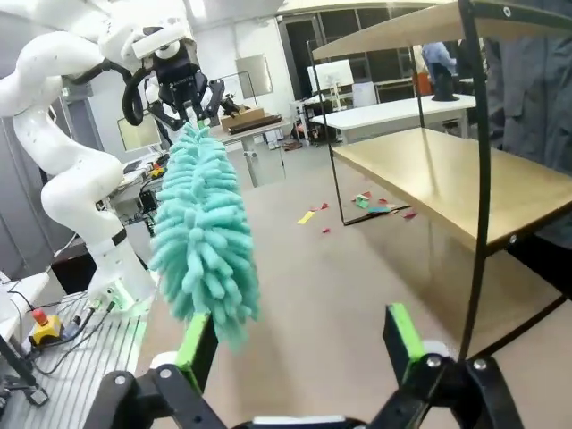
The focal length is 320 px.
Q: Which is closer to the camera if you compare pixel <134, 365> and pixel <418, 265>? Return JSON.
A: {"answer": "pixel <418, 265>"}
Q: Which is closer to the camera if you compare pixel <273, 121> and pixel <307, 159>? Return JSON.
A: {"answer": "pixel <273, 121>"}
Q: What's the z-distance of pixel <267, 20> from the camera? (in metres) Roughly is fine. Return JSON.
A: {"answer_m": 5.4}
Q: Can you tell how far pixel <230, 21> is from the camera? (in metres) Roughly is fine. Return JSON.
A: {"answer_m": 5.2}
